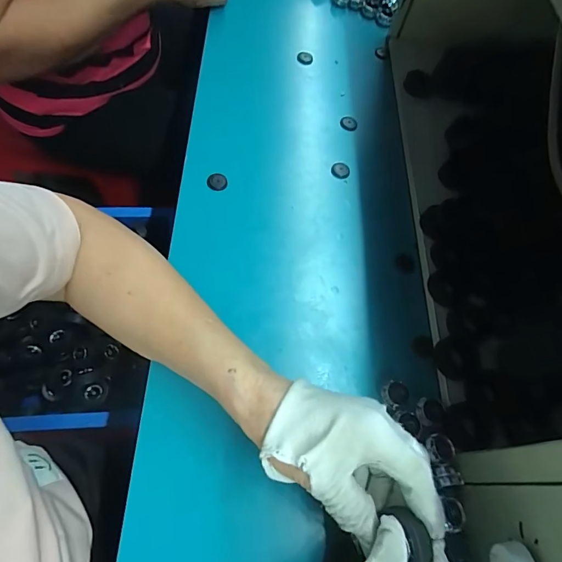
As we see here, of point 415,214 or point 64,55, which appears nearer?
point 415,214

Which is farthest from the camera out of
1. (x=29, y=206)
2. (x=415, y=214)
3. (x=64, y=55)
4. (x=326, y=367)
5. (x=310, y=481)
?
(x=64, y=55)

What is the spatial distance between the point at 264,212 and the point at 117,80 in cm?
38.7

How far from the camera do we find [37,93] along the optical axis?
1.913 feet

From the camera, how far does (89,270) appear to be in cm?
30.6

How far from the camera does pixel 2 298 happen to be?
261mm

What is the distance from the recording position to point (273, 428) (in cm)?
24.8

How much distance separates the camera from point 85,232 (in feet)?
1.006

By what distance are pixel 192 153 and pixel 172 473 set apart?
310mm

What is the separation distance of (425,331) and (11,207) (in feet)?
1.131

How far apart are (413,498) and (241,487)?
0.130 metres

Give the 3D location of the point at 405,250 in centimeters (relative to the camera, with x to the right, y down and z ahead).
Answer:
(12.9, -3.1, 40.8)

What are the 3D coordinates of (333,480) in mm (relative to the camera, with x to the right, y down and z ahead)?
(32, 122, 242)

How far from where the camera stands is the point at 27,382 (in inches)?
21.06

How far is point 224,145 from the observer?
456 millimetres

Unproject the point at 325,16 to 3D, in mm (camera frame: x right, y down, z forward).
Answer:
(65, -384, 575)

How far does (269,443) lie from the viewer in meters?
0.246

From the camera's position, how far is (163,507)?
0.296 metres

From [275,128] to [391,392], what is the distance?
33.1 centimetres

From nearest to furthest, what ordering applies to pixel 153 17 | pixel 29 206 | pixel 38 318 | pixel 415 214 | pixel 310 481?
pixel 310 481, pixel 29 206, pixel 415 214, pixel 38 318, pixel 153 17

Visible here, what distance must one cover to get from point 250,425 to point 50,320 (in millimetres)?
413

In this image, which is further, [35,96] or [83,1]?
[35,96]

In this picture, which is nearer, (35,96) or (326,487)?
(326,487)
